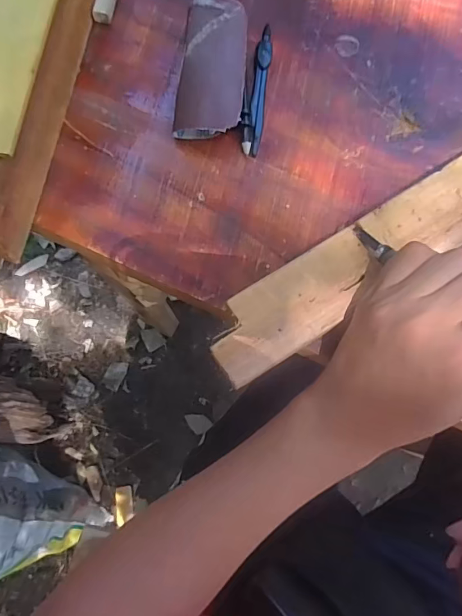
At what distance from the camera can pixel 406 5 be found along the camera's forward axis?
1.186ft

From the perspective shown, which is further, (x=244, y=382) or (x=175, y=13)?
(x=175, y=13)

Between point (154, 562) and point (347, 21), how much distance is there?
42.4 centimetres

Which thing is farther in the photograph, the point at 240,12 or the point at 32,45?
the point at 240,12

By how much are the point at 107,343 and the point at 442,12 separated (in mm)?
1030

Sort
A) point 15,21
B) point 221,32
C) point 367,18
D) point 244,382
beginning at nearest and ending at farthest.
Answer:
point 244,382, point 15,21, point 221,32, point 367,18

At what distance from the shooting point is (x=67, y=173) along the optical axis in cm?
32.6

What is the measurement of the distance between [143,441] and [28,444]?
11.02 inches

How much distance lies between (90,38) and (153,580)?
40.5 centimetres

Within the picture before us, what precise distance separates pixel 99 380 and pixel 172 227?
0.942 m

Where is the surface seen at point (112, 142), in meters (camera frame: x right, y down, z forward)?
(-0.090, -0.125, 0.333)

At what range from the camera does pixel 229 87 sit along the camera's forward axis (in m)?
0.320

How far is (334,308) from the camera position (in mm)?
266

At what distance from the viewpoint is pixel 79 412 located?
1.137m

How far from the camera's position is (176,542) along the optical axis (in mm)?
278

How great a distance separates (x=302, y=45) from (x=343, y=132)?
84 mm

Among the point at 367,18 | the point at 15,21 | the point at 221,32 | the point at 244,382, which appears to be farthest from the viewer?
the point at 367,18

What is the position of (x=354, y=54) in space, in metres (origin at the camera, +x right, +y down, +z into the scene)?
(0.097, -0.199, 0.351)

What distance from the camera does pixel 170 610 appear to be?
0.281m

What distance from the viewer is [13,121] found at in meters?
0.266

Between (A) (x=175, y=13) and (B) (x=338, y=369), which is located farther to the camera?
(A) (x=175, y=13)

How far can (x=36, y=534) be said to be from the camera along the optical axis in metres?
0.880

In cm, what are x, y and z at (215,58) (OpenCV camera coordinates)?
(-1.1, -18.0, 31.9)
